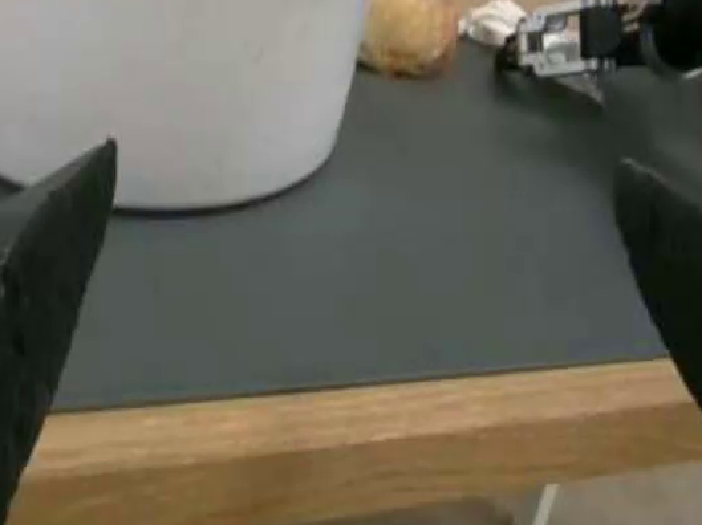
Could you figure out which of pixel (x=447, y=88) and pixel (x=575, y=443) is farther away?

pixel (x=447, y=88)

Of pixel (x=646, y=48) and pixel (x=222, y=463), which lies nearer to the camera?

pixel (x=222, y=463)

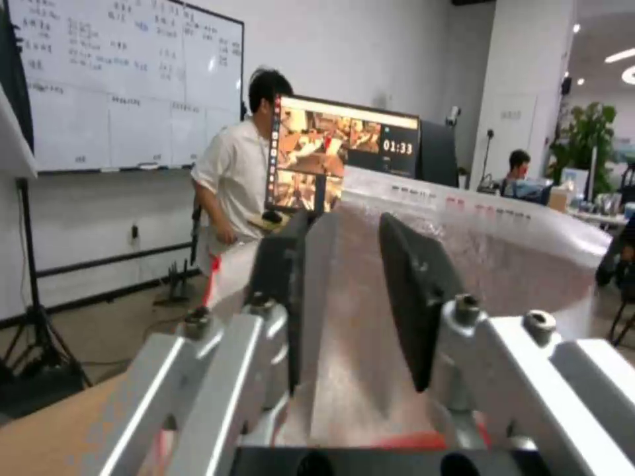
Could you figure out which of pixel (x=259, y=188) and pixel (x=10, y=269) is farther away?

pixel (x=10, y=269)

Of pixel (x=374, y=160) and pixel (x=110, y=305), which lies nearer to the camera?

pixel (x=374, y=160)

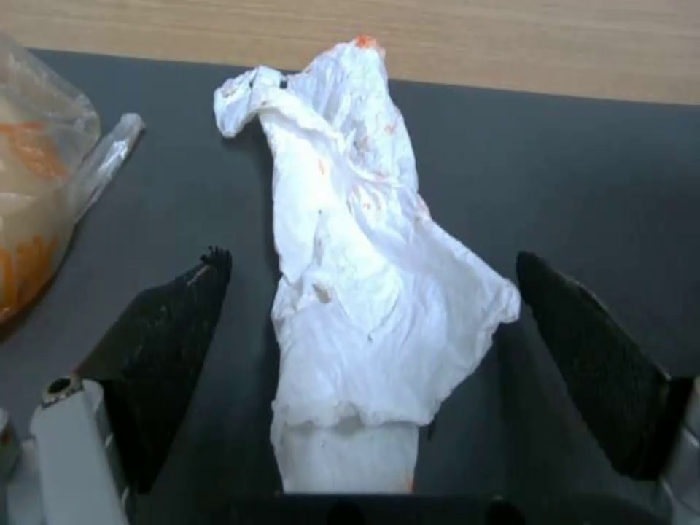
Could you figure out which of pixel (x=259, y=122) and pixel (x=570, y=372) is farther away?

pixel (x=259, y=122)

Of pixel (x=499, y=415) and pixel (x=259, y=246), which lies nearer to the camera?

pixel (x=499, y=415)

